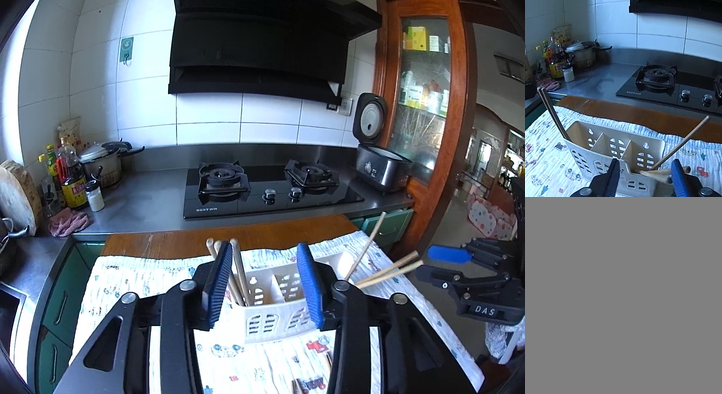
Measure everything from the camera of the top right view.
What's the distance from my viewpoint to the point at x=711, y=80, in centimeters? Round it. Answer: roughly 86 cm
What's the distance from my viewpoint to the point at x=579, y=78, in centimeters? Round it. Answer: roughly 95 cm
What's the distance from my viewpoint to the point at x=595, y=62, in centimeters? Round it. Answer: roughly 118 cm
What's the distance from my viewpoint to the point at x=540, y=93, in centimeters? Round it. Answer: roughly 24 cm
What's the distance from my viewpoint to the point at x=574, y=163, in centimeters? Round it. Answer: roughly 39 cm
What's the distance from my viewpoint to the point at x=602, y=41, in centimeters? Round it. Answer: roughly 114 cm
